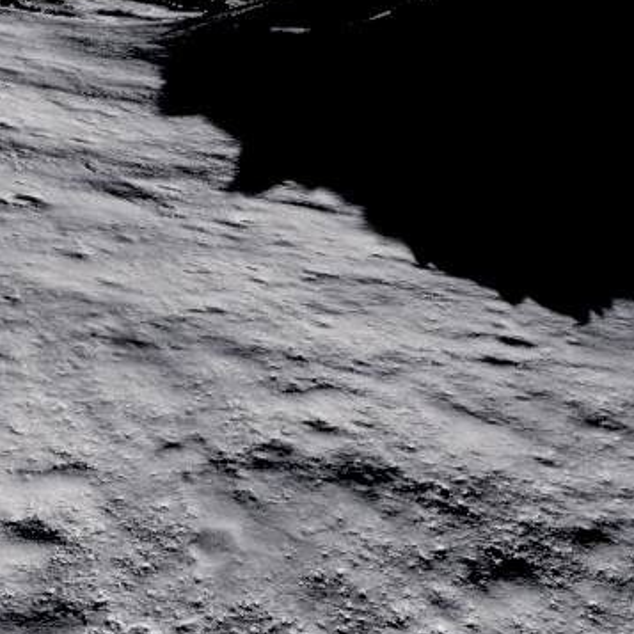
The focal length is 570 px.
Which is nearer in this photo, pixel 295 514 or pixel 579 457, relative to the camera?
pixel 295 514

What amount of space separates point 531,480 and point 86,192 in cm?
1516

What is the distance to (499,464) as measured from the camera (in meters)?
8.81

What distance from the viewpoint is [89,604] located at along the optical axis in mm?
6316

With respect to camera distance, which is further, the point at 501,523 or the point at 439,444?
the point at 439,444

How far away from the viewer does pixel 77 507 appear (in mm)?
7385

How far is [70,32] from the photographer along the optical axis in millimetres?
58537

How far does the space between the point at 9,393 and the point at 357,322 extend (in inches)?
262

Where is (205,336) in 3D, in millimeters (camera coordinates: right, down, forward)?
(-2160, 329, 11116)

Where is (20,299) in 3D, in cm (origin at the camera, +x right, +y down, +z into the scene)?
(-595, -41, 1151)

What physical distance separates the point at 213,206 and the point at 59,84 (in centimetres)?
2286

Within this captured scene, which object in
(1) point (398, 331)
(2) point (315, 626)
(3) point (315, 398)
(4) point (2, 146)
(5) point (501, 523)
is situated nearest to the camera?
(2) point (315, 626)

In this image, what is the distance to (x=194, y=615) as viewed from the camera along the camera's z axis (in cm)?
637

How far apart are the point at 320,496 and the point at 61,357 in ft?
17.1

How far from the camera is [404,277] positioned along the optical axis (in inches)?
575

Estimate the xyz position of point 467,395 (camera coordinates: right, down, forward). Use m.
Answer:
(2.71, 1.35, 10.35)

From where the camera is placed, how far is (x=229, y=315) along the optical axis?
11.9 meters

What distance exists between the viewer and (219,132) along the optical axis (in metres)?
28.8

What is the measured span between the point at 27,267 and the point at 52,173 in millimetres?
7438

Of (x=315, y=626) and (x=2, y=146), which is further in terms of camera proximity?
(x=2, y=146)

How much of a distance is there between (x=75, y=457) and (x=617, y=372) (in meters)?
9.80

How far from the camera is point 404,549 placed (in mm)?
7328

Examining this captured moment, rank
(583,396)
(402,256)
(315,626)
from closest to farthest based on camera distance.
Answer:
(315,626)
(583,396)
(402,256)
